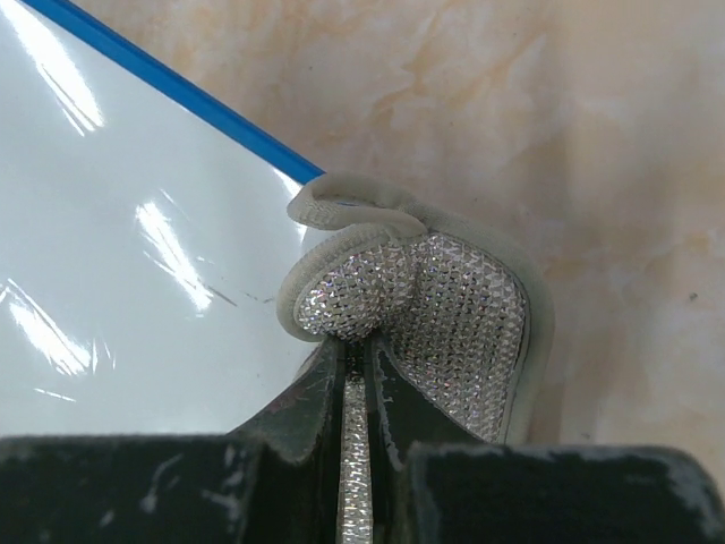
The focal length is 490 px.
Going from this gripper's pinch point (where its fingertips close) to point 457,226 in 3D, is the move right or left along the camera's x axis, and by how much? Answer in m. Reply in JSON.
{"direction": "right", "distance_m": 0.026}

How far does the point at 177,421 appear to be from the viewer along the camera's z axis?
0.188 metres

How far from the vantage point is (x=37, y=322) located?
0.175 m

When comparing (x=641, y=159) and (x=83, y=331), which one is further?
(x=83, y=331)

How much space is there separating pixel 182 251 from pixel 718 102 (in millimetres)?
165

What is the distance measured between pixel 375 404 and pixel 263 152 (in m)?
0.080

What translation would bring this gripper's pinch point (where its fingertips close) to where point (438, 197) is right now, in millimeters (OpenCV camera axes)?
(31, -51, 48)

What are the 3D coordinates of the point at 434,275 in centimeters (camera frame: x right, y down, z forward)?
(1.9, 0.1, 13.2)

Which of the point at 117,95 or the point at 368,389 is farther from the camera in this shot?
the point at 117,95

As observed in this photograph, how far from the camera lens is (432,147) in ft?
0.656

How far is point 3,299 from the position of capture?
17.2cm

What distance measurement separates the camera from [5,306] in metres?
0.173

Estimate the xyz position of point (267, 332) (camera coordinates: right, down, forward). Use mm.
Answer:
(-32, 20, 165)

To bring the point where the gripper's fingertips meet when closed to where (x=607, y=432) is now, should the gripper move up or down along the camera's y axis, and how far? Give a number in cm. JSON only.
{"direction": "down", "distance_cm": 2.9}

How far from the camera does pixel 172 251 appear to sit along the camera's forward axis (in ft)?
0.513

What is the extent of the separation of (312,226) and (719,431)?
5.01 inches

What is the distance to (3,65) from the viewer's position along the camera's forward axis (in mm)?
131

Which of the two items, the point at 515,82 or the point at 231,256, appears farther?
the point at 515,82

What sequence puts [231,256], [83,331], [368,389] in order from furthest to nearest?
[83,331]
[231,256]
[368,389]

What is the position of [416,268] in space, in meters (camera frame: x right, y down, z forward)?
(0.014, -0.001, 0.131)

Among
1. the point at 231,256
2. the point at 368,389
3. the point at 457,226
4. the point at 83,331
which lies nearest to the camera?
the point at 368,389

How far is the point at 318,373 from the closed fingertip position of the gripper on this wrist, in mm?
43

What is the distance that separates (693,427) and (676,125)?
8.9 centimetres

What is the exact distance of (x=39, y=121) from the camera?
0.455ft

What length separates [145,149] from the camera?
14.0 centimetres

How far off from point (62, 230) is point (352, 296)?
0.324ft

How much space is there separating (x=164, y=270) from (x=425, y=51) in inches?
5.33
